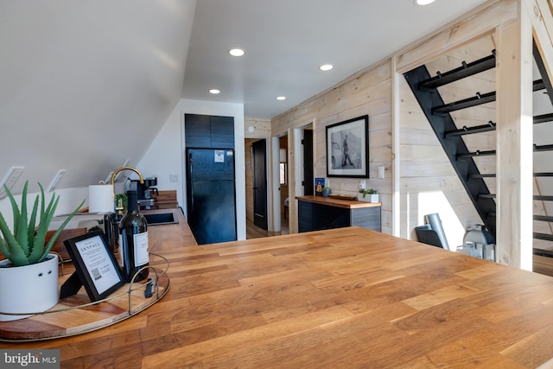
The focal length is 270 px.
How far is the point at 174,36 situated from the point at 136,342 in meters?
1.91

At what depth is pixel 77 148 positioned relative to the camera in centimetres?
160

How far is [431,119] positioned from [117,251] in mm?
2971

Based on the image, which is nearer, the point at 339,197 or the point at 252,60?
the point at 252,60

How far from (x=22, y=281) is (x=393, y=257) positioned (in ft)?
3.72

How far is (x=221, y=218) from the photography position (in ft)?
14.4

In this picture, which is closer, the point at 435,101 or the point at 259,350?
the point at 259,350

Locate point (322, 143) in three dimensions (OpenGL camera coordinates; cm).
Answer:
(70, 61, -403)

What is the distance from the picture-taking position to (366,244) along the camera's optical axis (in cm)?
125

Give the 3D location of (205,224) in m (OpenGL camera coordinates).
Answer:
(-1.14, -0.64, -4.27)

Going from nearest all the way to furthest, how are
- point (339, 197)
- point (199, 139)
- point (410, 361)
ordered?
point (410, 361) < point (339, 197) < point (199, 139)

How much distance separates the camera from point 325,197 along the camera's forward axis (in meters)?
3.73

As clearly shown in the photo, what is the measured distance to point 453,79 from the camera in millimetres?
2461

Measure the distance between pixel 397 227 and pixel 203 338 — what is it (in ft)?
8.73

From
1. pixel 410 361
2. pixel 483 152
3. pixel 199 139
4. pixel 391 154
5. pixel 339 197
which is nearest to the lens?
pixel 410 361

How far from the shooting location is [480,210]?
2.89m

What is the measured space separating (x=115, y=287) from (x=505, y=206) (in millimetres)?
2324

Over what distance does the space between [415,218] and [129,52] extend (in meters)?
2.89

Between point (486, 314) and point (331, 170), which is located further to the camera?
point (331, 170)

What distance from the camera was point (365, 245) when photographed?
1237 millimetres

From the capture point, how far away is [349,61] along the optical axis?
292 cm

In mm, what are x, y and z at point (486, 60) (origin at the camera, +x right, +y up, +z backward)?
(1634, 963, -2084)

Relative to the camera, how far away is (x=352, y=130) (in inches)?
132
